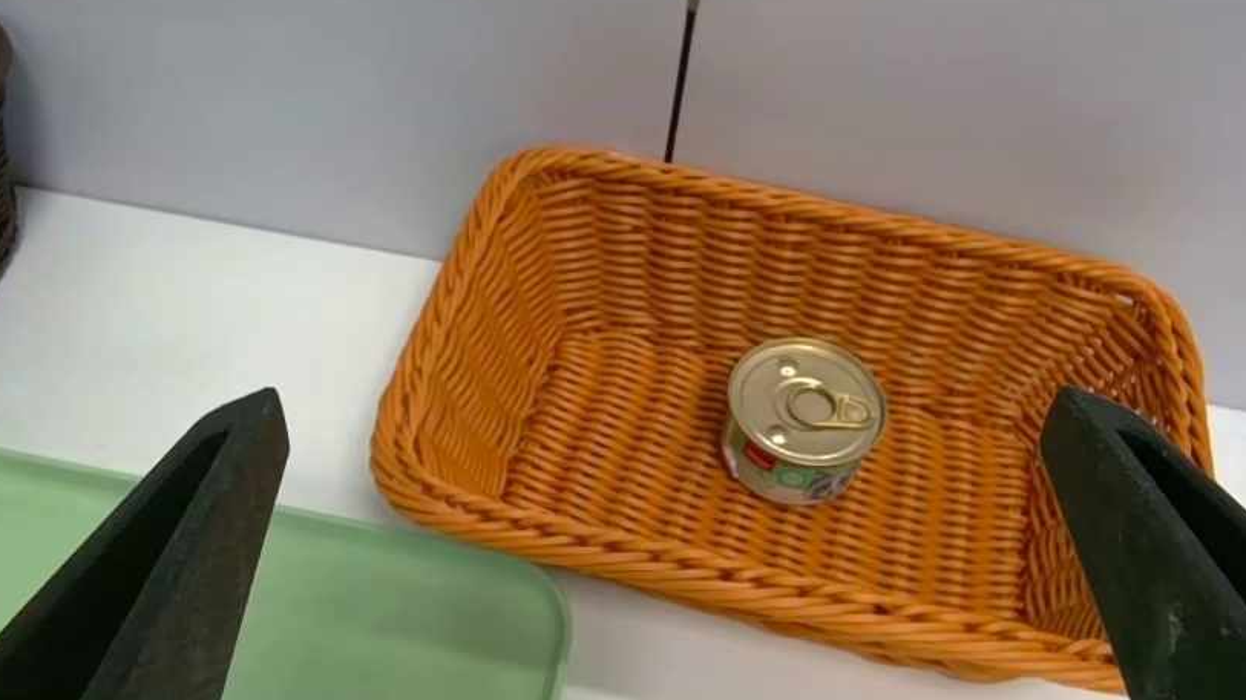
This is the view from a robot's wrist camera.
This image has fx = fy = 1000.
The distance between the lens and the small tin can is 42 centimetres.
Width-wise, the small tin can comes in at 6 centimetres.
